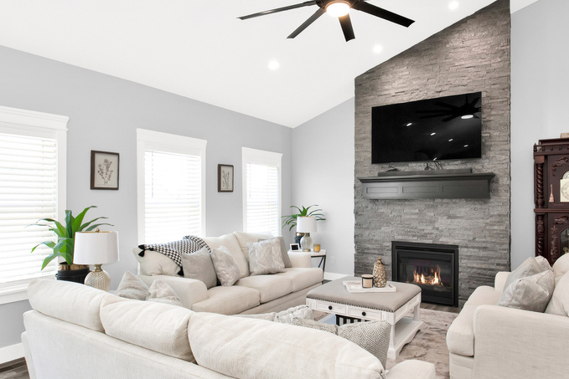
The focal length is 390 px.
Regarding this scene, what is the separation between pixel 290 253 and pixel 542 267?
9.46 ft

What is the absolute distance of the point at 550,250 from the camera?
14.2 feet

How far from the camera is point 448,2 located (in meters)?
4.38

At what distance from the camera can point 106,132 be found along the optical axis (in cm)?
412

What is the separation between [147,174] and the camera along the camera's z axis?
14.9 feet

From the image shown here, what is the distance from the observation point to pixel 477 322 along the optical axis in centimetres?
264

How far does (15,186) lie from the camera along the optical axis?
3450mm

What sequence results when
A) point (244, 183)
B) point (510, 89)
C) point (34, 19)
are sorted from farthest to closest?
point (244, 183)
point (510, 89)
point (34, 19)

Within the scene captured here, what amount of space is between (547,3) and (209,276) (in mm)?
5177

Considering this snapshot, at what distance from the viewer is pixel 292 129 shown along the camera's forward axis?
6.89 metres

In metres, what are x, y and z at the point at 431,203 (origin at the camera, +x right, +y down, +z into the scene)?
(1.99, 0.19, 5.11)

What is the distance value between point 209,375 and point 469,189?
4.24 meters

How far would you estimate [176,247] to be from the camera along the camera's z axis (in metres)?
4.02

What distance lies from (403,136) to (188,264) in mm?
3317

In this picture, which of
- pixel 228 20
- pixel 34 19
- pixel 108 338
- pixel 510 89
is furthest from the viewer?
pixel 510 89

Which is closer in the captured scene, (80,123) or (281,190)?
(80,123)

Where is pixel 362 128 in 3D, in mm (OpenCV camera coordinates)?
(1169, -907, 5706)

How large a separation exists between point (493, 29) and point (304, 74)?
2.44 meters

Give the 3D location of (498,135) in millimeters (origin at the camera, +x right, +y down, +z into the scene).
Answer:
(2689, -671, 4731)

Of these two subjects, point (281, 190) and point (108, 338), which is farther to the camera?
point (281, 190)

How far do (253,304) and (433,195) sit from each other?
273 centimetres

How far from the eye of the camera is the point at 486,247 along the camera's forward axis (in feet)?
15.4

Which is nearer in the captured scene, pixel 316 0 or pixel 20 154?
pixel 316 0
